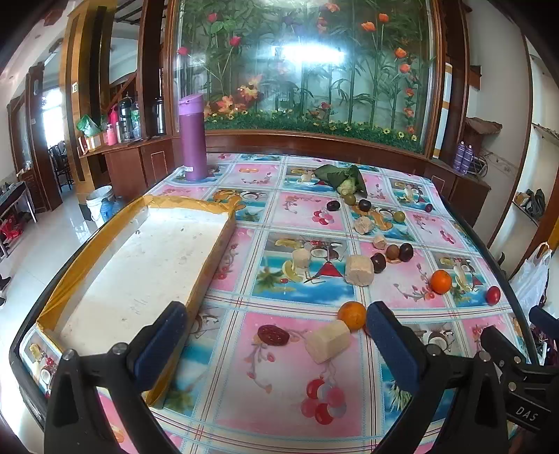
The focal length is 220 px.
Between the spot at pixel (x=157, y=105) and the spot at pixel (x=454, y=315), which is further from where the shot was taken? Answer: The spot at pixel (x=157, y=105)
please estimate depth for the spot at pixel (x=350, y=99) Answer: About 1.086 m
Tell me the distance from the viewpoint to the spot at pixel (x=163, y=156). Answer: About 1.298 m
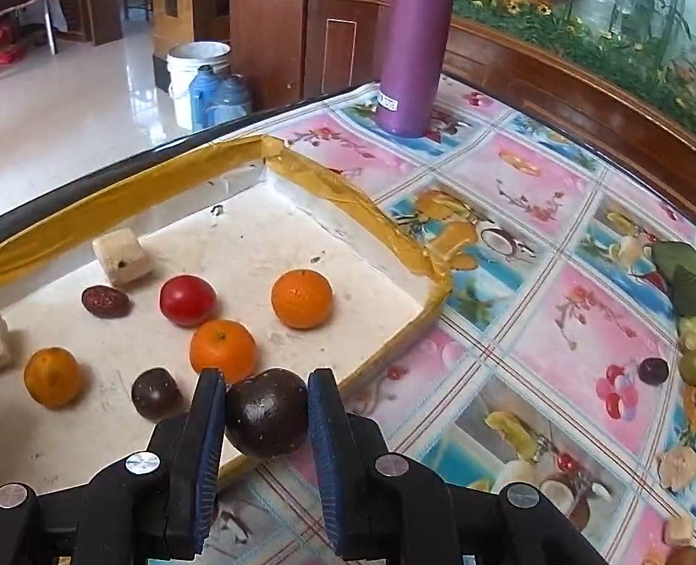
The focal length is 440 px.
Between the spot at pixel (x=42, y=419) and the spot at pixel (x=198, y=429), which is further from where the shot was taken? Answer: The spot at pixel (x=42, y=419)
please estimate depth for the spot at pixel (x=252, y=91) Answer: About 1.610 m
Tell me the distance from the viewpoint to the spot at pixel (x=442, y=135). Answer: About 0.470 m
